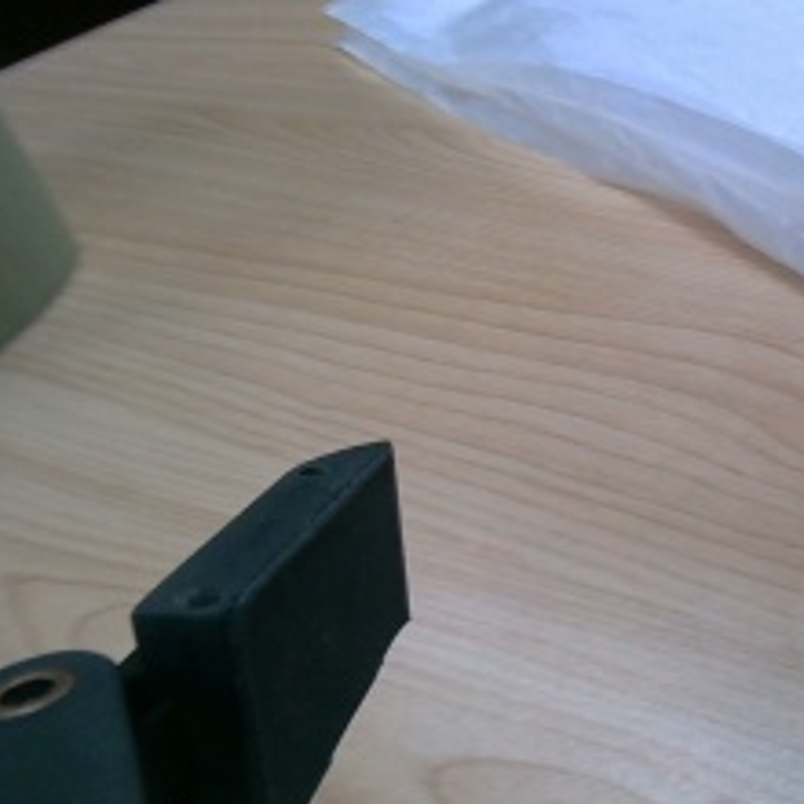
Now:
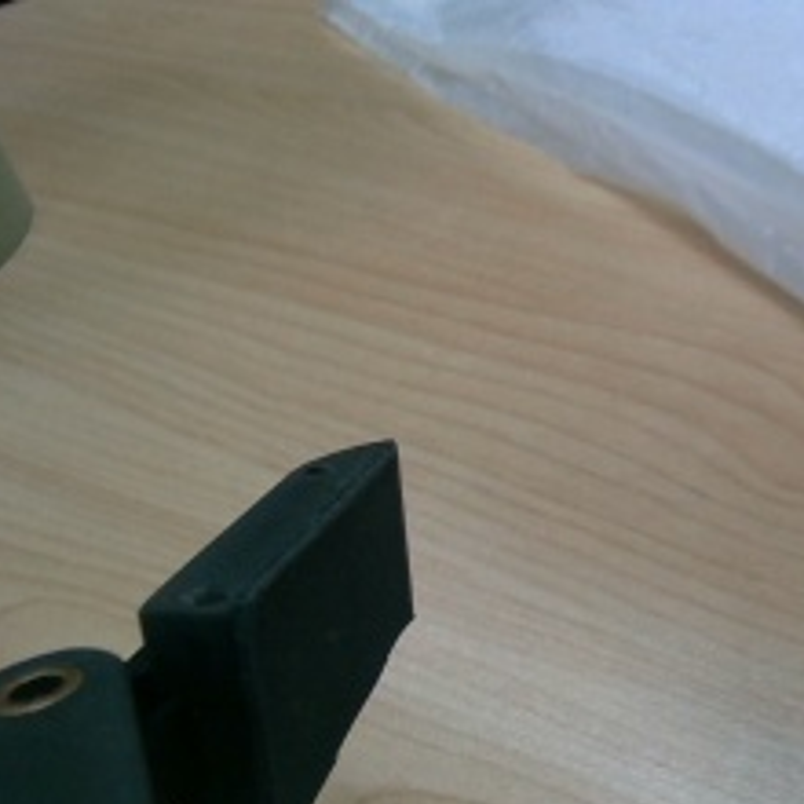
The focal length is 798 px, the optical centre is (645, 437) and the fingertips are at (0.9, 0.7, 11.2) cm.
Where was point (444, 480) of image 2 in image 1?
[488, 473]
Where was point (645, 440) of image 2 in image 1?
[679, 425]
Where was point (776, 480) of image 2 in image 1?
out of view
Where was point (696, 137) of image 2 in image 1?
[708, 136]
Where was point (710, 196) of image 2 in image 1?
[726, 192]
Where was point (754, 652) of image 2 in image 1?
[797, 614]
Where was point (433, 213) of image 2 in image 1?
[458, 225]
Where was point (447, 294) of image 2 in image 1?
[479, 300]
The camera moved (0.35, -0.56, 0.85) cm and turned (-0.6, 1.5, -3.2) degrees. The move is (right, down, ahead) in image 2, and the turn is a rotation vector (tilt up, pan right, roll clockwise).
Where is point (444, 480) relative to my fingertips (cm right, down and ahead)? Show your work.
Match in image 1: (488, 473)
Lens distortion: small
Without the rotation = (488, 473) rotated by (0.6, -1.5, 3.2) degrees = (465, 455)
Parallax in y = 455 - 480 = -25 px
Pixels from centre = 455 - 437 = 18 px
Depth = (focal length × move down - pixels from centre × move ahead) / parallax = (798 × (-0.56) - 18 × 0.85) / (-25) = (-446.88 - 15.3) / (-25) = -462.18 / (-25) = 18.5 cm
Right of the camera = (x - centre x) × depth / focal length = (444 - 645) × 18.5 / 798 = -4.7 cm
Down from the camera = (y - centre y) × depth / focal length = (480 - 437) × 18.5 / 798 = 1.0 cm
From the fingertips = (right, down, depth) - fingertips = (-4.7, 1.0, 18.5) - (0.9, 0.7, 11.2) = (-5.6, 0.3, 7.3) cm
Between the fingers? no
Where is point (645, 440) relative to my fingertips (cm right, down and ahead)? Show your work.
Match in image 1: (679, 425)
Lens distortion: small
Without the rotation = (679, 425) rotated by (0.6, -1.5, 3.2) degrees = (659, 418)
Parallax in y = 418 - 440 = -22 px
Pixels from centre = 418 - 437 = -19 px
Depth = (focal length × move down - pixels from centre × move ahead) / parallax = (798 × (-0.56) - (-19) × 0.85) / (-22) = (-446.88 - (-16.15)) / (-22) = -430.73 / (-22) = 19.6 cm
Right of the camera = (x - centre x) × depth / focal length = (645 - 645) × 19.6 / 798 = 0.0 cm
Down from the camera = (y - centre y) × depth / focal length = (440 - 437) × 19.6 / 798 = 0.1 cm
From the fingertips = (right, down, depth) - fingertips = (0.0, 0.1, 19.6) - (0.9, 0.7, 11.2) = (-0.9, -0.6, 8.4) cm
Between the fingers? no
